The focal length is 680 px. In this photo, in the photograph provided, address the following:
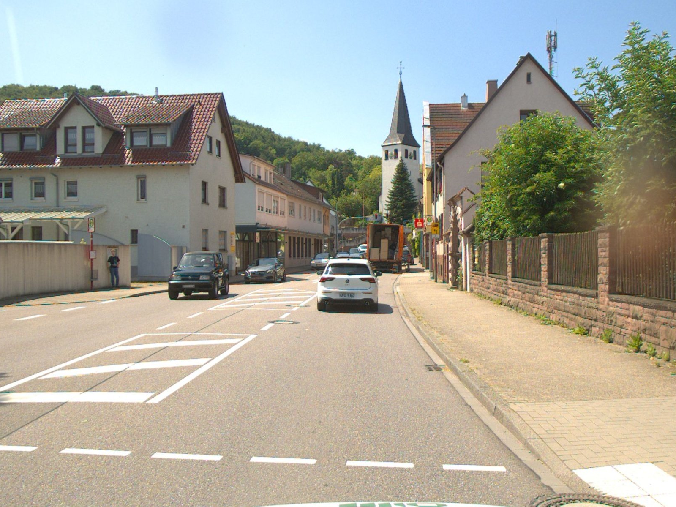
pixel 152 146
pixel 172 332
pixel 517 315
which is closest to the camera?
pixel 172 332

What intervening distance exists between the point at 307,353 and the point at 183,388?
3.29 meters

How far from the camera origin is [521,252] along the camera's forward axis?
58.4 feet

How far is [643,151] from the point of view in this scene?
10743 mm

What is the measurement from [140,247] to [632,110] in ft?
110

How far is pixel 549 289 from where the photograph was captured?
14.7 meters

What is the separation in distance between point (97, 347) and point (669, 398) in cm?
862

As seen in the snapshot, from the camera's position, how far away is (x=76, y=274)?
29.3 meters

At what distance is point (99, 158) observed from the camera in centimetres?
4224

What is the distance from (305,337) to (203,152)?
32.7m

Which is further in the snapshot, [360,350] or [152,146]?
[152,146]

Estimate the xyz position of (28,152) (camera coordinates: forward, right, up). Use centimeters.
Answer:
(4373, -1961, 608)

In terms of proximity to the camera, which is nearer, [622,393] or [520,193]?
[622,393]

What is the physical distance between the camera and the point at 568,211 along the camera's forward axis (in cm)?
1831

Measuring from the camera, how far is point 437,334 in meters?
12.9

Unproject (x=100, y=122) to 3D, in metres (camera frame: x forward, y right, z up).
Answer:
(41.79, -14.42, 7.59)

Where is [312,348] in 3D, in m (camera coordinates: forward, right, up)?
(11.49, -0.44, -1.52)

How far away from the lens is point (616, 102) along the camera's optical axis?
11085mm

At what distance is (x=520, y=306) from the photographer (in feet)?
56.1

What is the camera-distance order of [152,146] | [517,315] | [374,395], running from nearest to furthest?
1. [374,395]
2. [517,315]
3. [152,146]

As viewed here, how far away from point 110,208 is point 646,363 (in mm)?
38181

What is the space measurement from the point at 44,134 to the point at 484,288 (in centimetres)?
3255

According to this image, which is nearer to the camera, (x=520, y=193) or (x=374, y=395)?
(x=374, y=395)
